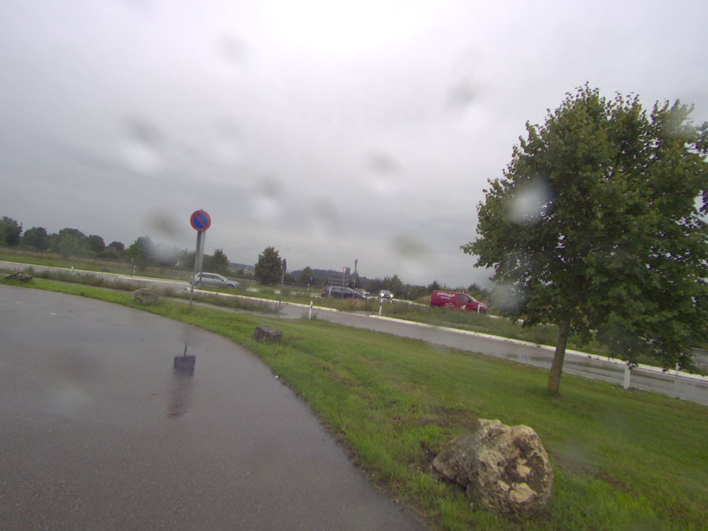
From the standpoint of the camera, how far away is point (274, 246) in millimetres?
63038

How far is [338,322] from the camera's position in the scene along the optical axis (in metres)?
23.9

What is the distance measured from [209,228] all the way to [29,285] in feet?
23.5

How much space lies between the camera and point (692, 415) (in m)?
9.58

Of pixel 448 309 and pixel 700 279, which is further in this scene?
pixel 448 309

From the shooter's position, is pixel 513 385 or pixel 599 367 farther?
pixel 599 367

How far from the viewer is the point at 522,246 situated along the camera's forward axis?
838cm

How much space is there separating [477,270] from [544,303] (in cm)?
182

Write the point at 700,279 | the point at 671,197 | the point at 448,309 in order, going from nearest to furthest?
the point at 700,279
the point at 671,197
the point at 448,309

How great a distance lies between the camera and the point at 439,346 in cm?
1863

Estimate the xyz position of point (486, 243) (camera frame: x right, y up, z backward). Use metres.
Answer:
(3.20, 0.51, -10.78)

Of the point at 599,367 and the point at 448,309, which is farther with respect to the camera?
the point at 448,309

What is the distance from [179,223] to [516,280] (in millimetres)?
8817

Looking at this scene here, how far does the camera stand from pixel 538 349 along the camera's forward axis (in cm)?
2089

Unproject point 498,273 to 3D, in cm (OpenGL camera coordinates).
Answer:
(296, -17, -907)

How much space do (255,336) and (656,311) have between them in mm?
7109

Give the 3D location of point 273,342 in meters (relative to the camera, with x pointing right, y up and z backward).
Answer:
(-1.61, -1.47, -8.58)

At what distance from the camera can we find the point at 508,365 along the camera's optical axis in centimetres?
1498

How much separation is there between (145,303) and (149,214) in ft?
8.32

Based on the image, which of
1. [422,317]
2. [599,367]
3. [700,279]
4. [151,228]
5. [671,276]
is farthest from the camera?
[422,317]

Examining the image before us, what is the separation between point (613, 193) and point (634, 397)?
696 cm

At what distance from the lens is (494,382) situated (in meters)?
9.16

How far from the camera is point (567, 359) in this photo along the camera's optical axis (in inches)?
336
